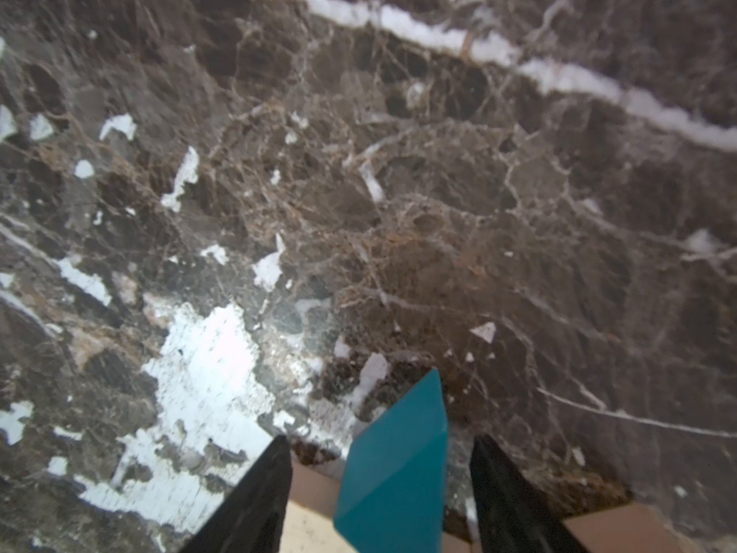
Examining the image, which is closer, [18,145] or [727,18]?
[727,18]

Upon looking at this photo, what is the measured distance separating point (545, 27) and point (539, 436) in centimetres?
11.3

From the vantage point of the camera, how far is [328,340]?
105mm

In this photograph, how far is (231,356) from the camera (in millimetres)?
111

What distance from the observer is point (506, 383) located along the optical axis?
0.099 m

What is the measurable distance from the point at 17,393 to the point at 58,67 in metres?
0.114

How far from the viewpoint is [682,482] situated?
0.097 metres

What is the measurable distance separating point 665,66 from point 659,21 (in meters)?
0.010

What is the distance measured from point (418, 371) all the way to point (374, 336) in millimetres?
18

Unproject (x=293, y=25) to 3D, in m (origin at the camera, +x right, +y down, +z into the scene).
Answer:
(-0.021, -0.066, 0.088)

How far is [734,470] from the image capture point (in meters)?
0.094

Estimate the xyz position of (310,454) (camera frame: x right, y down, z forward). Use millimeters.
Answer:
(-21, 60, 113)

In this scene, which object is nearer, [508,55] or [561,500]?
[508,55]

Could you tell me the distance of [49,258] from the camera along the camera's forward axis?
0.113 m

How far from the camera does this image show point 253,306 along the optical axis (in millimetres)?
106

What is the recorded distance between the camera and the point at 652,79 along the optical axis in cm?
7.8

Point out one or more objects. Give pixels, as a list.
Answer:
- blue triangle (395,460)
